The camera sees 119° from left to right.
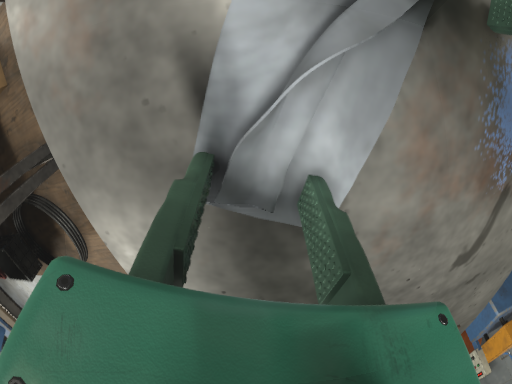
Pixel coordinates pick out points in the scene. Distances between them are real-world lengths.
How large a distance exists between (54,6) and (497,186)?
0.348 m

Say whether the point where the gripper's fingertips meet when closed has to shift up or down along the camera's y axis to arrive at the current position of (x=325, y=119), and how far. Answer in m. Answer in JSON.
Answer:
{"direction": "up", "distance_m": 0.026}

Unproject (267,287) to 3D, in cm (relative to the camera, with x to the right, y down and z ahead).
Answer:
(1.0, 8.0, 19.6)

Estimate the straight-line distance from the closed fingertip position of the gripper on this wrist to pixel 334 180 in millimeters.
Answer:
45

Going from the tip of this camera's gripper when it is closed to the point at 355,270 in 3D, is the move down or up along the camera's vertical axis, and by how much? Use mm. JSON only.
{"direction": "down", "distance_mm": 39}

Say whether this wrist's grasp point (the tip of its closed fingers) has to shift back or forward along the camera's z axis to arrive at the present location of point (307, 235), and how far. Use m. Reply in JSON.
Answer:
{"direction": "back", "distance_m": 0.027}

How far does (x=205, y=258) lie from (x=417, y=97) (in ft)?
0.581

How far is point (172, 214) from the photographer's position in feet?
0.265

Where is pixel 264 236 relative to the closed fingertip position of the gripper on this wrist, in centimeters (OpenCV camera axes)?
(0.4, 4.1, 1.8)

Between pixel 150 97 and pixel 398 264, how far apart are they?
224 mm

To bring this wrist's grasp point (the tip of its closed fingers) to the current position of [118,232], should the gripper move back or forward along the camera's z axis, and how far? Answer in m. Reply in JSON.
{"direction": "forward", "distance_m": 0.019}

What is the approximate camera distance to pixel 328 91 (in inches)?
4.39

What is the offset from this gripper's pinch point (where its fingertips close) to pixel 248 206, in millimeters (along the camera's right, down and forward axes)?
(-6, 20, 0)

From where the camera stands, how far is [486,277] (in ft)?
0.720

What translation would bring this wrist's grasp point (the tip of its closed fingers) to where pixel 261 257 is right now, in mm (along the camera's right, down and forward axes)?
(3, 59, 29)

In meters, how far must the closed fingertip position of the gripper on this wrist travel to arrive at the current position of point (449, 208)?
0.154

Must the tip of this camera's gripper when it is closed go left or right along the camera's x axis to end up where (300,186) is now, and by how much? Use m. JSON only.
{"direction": "right", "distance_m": 0.025}

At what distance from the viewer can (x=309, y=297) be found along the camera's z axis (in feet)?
0.675

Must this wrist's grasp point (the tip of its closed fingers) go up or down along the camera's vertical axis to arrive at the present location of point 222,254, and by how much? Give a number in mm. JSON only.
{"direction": "down", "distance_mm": 57}

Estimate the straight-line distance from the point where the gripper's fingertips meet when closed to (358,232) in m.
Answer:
0.084
